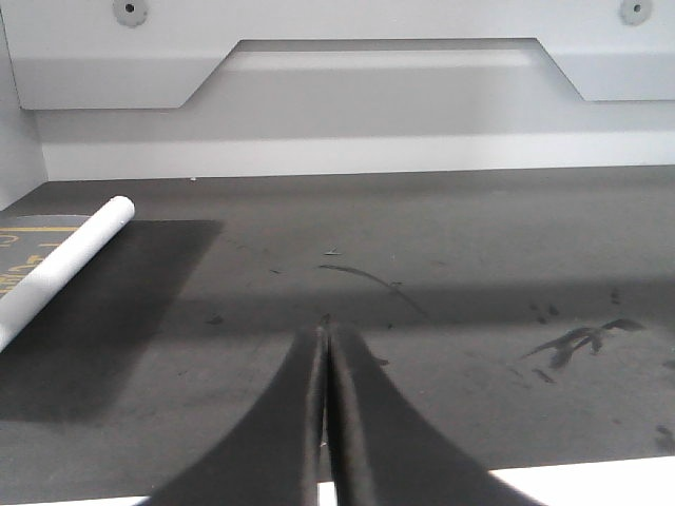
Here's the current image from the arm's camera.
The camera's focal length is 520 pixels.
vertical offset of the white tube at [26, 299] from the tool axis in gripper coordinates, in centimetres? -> down by 16.1
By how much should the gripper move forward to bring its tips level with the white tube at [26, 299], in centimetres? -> 31.7
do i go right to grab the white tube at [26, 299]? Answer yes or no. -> no
